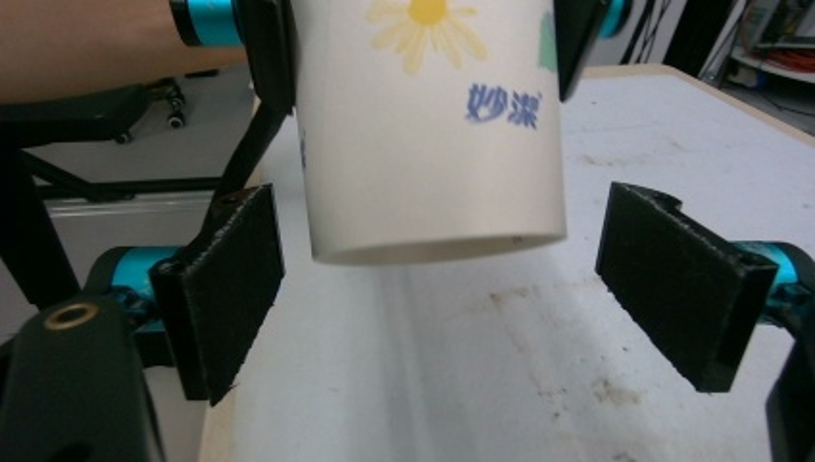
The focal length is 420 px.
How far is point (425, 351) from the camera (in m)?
0.215
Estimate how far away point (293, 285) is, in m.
0.249
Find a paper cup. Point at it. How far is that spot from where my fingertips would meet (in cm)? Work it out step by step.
Where the fingertips would meet: pixel (440, 254), depth ≈ 11.2 cm
Paper cup: pixel (429, 118), depth ≈ 7.3 cm
Forward = object depth - fingertip depth = 7.3 - 11.2 = -3.9 cm
Right of the fingertips ≈ -0.5 cm
Down from the fingertips ≈ -2.6 cm
Distance = sqrt(forward^2 + right^2 + down^2) = sqrt((-3.9)^2 + (-0.5)^2 + (-2.6)^2) = 4.7 cm
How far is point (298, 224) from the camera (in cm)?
29.3
